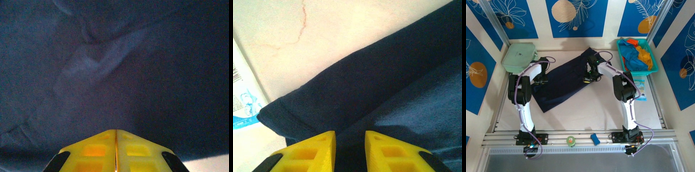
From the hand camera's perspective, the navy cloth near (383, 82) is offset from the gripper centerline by three centimetres up.
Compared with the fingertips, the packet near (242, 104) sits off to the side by twelve centimetres to the left.
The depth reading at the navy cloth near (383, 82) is ten centimetres.
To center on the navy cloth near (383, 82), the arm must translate right.
